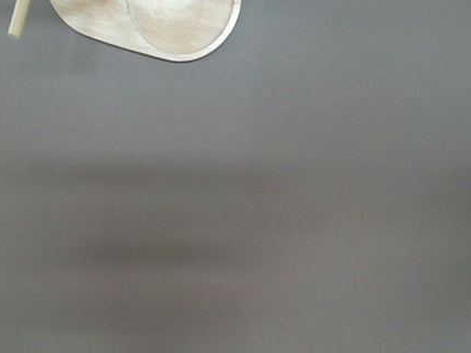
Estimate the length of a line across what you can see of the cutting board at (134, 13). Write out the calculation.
Physical span: about 20.2 cm
Edges: (57, 13), (238, 13)
Span in the image = 238 - 57 = 181 px
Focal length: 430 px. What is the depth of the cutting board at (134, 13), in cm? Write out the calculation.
Distance from the camera = focal length * physical span / span in the image = 430 * 20.2 / 181 = 48.0 cm
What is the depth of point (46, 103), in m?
0.506
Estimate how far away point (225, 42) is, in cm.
49.0
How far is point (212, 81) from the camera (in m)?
0.504
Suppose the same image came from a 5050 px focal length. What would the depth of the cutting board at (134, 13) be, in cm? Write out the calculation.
Distance from the camera = focal length * physical span / span in the image = 5050 * 20.2 / 181 = 563.6 cm
